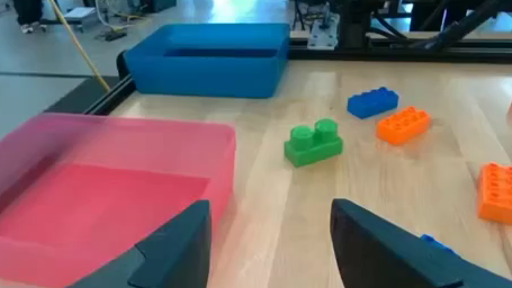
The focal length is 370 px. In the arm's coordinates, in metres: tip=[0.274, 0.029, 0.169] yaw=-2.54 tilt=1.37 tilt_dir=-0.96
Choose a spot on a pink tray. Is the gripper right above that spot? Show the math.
Pink tray: at (81, 182)
Where the gripper would land: below the picture
Gap right in the picture: about -0.209 m
Gap up in the picture: about 0.270 m
Picture right, in the arm's axes = (cos(yaw), sin(yaw)) = (cos(-2.54), sin(-2.54)) = (-0.824, -0.566)
Picture up, in the arm's axes = (-sin(yaw), cos(yaw)) = (0.566, -0.824)
Move = gap right * picture right + gap up * picture up = -0.209 * (-0.824, -0.566) + 0.270 * (0.566, -0.824) = (0.325, -0.104) m
Target = tip + move = (0.274, 0.029) + (0.325, -0.104) = (0.599, -0.075) m
Length of the move = sqrt(0.325^2 + (-0.104)^2) = 0.341 m
Lined up (within 0.02 m)? 0.341 >= 0.02, so no
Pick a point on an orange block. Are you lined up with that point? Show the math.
Orange block: at (501, 201)
Where the gripper would land: below the picture
Gap right in the picture: about 0.216 m
Gap up in the picture: about 0.173 m
Picture right, in the arm's axes = (cos(yaw), sin(yaw)) = (cos(-2.54), sin(-2.54)) = (-0.824, -0.566)
Picture up, in the arm's axes = (-sin(yaw), cos(yaw)) = (0.566, -0.824)
Move = gap right * picture right + gap up * picture up = 0.216 * (-0.824, -0.566) + 0.173 * (0.566, -0.824) = (-0.080, -0.265) m
Target = tip + move = (0.274, 0.029) + (-0.080, -0.265) = (0.194, -0.236) m
Length of the move = sqrt((-0.080)^2 + (-0.265)^2) = 0.277 m
Lined up (within 0.02 m)? 0.277 >= 0.02, so no
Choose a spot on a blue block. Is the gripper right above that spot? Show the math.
Blue block: at (374, 102)
Where the gripper would land: below the picture
Gap right in the picture: about 0.166 m
Gap up in the picture: about 0.381 m
Picture right, in the arm's axes = (cos(yaw), sin(yaw)) = (cos(-2.54), sin(-2.54)) = (-0.824, -0.566)
Picture up, in the arm's axes = (-sin(yaw), cos(yaw)) = (0.566, -0.824)
Move = gap right * picture right + gap up * picture up = 0.166 * (-0.824, -0.566) + 0.381 * (0.566, -0.824) = (0.079, -0.408) m
Target = tip + move = (0.274, 0.029) + (0.079, -0.408) = (0.353, -0.379) m
Length of the move = sqrt(0.079^2 + (-0.408)^2) = 0.416 m
Lined up (within 0.02 m)? 0.416 >= 0.02, so no
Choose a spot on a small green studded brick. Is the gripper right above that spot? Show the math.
Small green studded brick: at (314, 145)
Where the gripper would land: below the picture
Gap right in the picture: about 0.067 m
Gap up in the picture: about 0.285 m
Picture right, in the arm's axes = (cos(yaw), sin(yaw)) = (cos(-2.54), sin(-2.54)) = (-0.824, -0.566)
Picture up, in the arm's axes = (-sin(yaw), cos(yaw)) = (0.566, -0.824)
Move = gap right * picture right + gap up * picture up = 0.067 * (-0.824, -0.566) + 0.285 * (0.566, -0.824) = (0.106, -0.273) m
Target = tip + move = (0.274, 0.029) + (0.106, -0.273) = (0.380, -0.244) m
Length of the move = sqrt(0.106^2 + (-0.273)^2) = 0.293 m
Lined up (within 0.02 m)? 0.293 >= 0.02, so no
